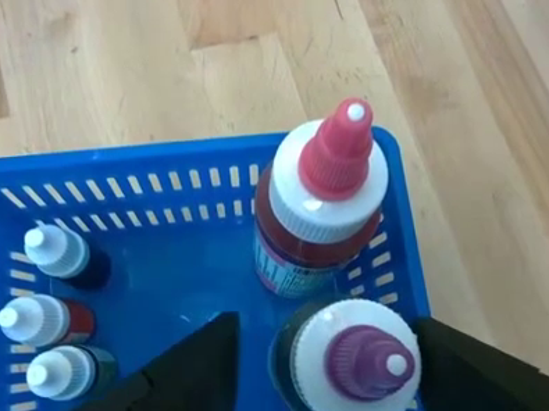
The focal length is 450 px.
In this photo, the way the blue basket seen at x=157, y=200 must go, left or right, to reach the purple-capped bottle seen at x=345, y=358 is right.
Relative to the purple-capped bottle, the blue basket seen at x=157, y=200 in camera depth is farther.
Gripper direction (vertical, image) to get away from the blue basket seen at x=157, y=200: down.
